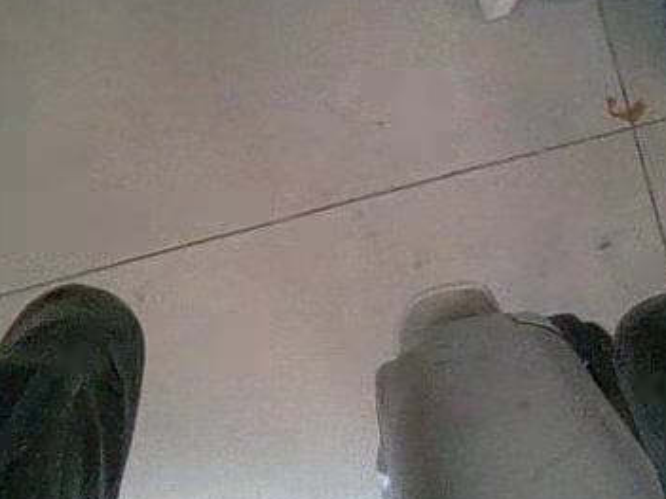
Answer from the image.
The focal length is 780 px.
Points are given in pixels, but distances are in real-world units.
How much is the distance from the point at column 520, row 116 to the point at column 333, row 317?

About 21.4 cm

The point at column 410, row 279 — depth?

About 60.7 cm

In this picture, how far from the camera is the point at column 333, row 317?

About 60.7 cm

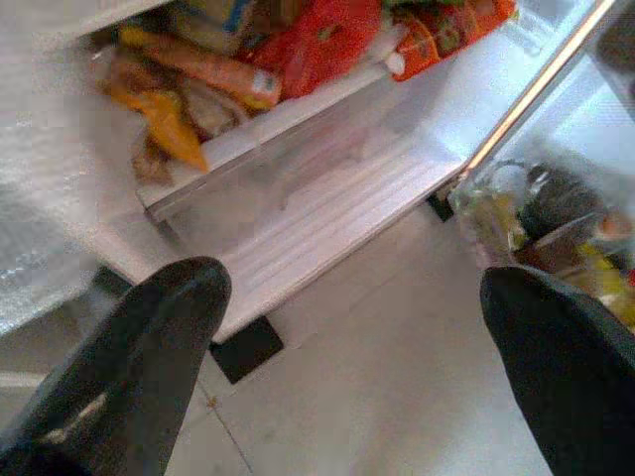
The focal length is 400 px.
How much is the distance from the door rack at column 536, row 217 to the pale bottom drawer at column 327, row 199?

About 38.8 cm

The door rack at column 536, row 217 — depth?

About 72.8 cm

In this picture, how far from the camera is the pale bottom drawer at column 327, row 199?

About 77.5 cm

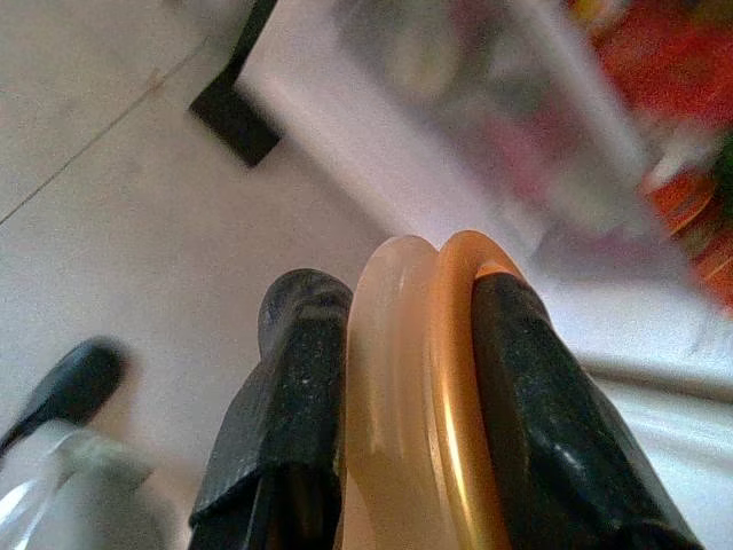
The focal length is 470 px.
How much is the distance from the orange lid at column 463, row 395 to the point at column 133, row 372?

About 66.3 cm

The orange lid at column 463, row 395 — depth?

About 6.8 cm

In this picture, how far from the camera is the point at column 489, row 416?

About 6.7 cm

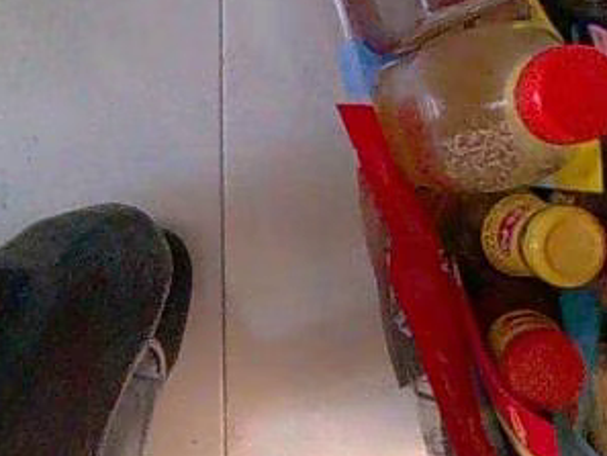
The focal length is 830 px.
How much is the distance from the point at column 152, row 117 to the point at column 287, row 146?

About 10.9 cm

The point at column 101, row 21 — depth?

About 63.4 cm

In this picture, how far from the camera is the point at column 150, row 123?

About 64.9 cm

